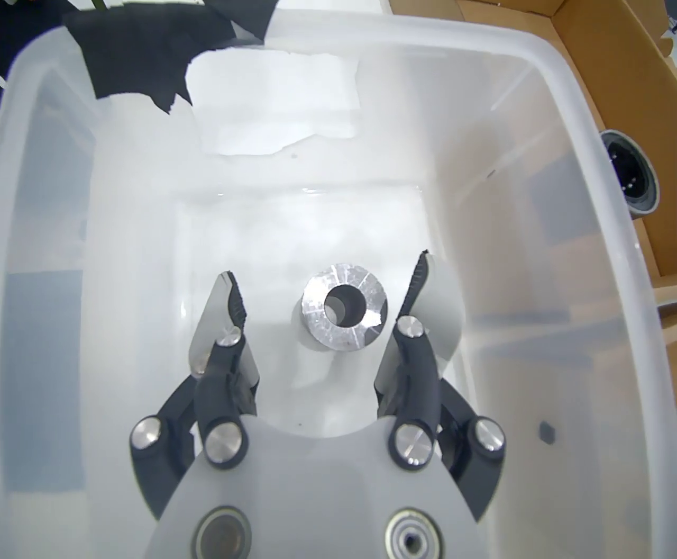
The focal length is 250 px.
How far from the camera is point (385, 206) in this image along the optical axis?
0.18 m

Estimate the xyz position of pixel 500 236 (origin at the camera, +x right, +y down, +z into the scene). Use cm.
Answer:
(8.6, -1.5, 12.2)

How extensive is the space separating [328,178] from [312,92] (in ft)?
0.22

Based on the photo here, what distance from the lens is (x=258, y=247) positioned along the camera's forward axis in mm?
161

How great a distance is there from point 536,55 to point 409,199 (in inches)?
3.91

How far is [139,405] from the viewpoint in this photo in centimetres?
12.0

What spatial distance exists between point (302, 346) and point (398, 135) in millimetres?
131

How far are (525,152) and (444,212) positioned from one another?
0.07 metres

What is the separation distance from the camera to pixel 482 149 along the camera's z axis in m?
0.13

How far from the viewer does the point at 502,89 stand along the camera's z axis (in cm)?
10.4

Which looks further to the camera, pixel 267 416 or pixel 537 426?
pixel 267 416

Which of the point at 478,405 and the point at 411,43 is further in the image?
the point at 478,405

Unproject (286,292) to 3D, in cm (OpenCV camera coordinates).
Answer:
(-2.6, 1.6, 15.7)

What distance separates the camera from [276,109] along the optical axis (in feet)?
0.35

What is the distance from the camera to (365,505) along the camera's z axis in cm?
4.7

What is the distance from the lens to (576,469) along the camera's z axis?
8.6 centimetres

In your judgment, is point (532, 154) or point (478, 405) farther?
point (478, 405)

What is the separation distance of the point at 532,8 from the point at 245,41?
0.36 metres

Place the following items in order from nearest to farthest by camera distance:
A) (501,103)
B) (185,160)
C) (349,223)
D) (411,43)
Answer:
(411,43) < (501,103) < (185,160) < (349,223)

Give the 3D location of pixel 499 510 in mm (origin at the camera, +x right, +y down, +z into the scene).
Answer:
(99, 140, 129)

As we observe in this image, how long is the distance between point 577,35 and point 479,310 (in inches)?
12.98

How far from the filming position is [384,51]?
88mm

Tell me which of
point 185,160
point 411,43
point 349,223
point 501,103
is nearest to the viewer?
point 411,43
